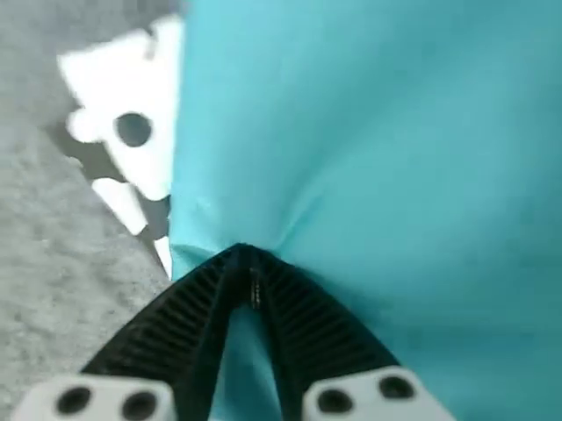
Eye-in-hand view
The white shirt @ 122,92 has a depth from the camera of 13 cm.
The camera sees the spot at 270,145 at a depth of 12 cm.
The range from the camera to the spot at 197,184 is 13 cm.
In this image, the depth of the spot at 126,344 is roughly 9 cm.
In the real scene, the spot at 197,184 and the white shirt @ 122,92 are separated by 4 cm, point to point.
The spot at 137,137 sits 13 cm from the camera.
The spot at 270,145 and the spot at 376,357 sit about 6 cm from each other.
